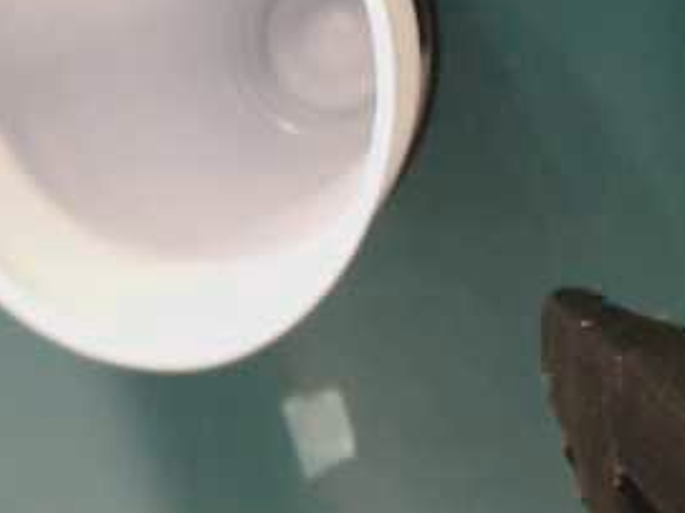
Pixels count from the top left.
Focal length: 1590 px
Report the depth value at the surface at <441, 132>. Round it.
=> 31 cm.
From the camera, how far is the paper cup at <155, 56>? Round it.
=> 27 cm.
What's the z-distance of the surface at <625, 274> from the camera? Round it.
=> 31 cm.
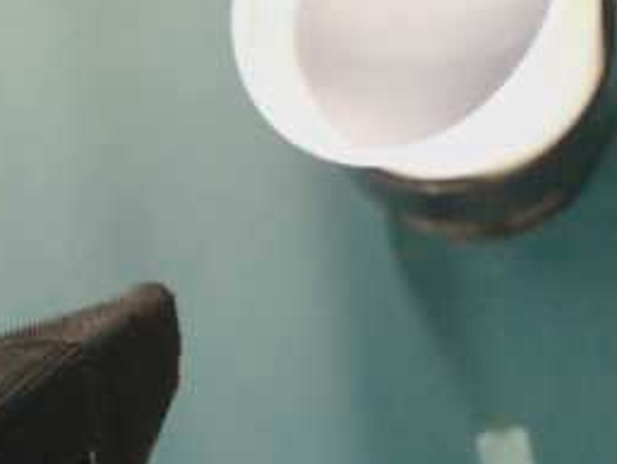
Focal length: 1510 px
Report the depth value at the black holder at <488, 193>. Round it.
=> 33 cm.
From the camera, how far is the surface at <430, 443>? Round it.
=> 37 cm.
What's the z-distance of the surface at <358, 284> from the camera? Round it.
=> 38 cm.
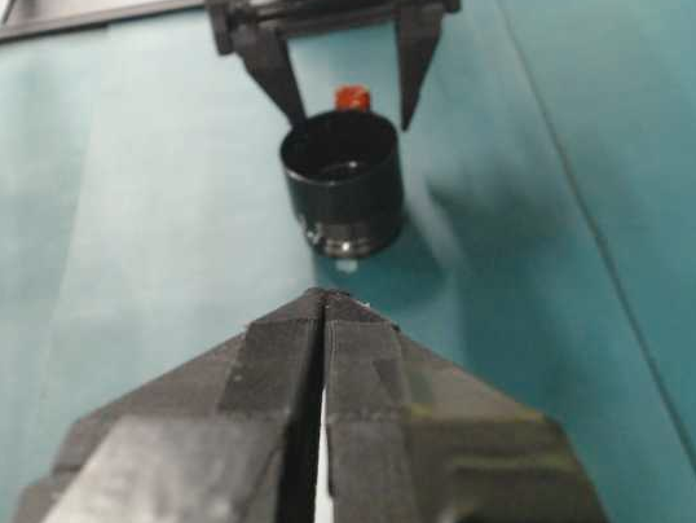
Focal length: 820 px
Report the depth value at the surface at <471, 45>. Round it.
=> 69 cm.
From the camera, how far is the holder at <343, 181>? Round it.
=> 46 cm.
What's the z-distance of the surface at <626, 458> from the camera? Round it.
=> 38 cm.
